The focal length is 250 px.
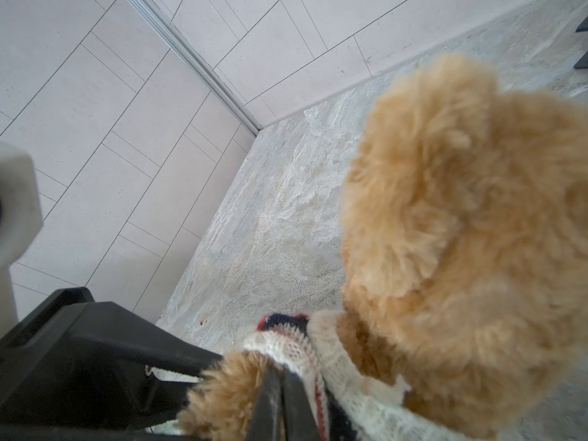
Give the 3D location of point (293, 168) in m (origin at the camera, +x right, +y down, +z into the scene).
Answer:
(-0.003, -0.099, 0.533)

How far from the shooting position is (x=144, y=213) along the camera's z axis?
0.629 m

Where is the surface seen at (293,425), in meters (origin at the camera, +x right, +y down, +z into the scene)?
(0.000, 0.050, 0.061)

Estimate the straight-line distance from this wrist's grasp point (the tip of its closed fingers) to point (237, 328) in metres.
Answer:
0.326

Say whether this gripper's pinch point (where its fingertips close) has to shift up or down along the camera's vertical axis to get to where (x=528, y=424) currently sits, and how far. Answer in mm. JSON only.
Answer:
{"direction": "down", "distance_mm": 69}

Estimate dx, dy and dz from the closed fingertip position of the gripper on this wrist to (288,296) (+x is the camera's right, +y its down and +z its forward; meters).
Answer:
(-0.002, 0.049, 0.264)

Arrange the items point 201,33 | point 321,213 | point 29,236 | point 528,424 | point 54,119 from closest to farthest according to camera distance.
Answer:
point 29,236, point 528,424, point 321,213, point 54,119, point 201,33

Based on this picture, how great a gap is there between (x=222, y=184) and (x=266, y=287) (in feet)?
1.533

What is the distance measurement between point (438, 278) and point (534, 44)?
0.396m

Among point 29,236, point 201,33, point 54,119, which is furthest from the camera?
point 201,33

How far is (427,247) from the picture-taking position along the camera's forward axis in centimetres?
7.6

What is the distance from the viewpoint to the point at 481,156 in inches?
2.80

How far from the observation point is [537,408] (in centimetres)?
16.7

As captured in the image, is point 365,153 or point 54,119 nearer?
point 365,153

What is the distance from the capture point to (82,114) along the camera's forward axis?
552 mm

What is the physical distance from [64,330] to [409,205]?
13.3 centimetres

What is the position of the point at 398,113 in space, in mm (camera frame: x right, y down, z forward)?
(30, -29, 77)

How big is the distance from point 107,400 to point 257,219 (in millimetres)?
426

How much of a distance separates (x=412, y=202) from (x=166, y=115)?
0.751 m

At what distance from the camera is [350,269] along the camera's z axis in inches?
3.97

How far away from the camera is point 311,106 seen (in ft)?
2.143

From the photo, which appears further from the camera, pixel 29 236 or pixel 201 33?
pixel 201 33

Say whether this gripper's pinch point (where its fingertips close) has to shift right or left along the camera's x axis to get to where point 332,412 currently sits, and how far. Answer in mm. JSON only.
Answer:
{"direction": "right", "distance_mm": 21}

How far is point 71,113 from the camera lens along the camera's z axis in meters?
0.539

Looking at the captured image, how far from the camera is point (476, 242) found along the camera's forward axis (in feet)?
0.242

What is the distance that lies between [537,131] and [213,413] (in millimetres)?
120

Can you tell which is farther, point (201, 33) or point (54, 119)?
point (201, 33)
